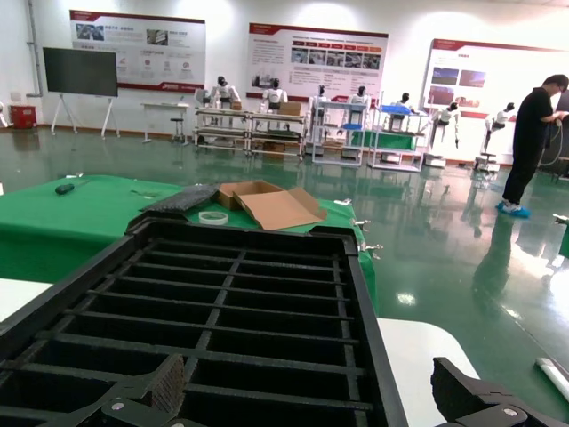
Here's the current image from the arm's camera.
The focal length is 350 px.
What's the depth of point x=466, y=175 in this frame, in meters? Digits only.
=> 6.5
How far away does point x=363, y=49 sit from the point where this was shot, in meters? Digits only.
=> 6.6
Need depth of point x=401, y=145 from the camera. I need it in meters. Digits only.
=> 6.2
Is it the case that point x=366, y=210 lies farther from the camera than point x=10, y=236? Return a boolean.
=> True
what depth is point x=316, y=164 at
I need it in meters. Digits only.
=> 6.2
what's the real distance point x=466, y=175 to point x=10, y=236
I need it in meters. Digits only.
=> 7.0
